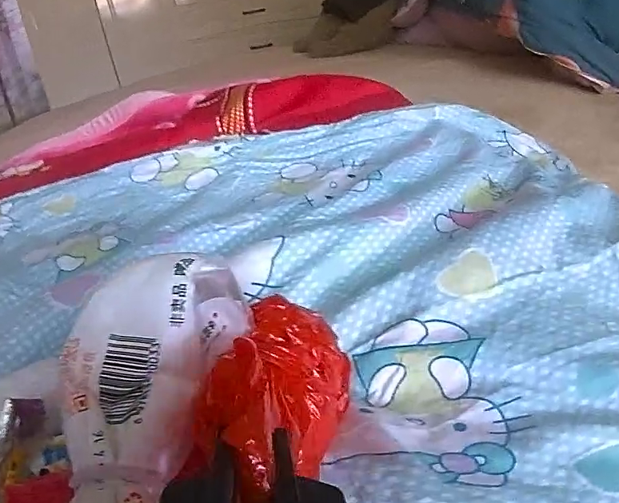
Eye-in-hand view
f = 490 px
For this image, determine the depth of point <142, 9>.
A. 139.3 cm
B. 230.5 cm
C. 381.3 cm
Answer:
B
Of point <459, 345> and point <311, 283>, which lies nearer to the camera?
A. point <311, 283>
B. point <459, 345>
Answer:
B
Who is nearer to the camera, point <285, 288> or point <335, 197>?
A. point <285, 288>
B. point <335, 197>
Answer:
A
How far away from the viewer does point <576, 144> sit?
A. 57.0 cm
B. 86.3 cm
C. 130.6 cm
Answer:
A
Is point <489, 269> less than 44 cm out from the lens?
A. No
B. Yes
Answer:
B
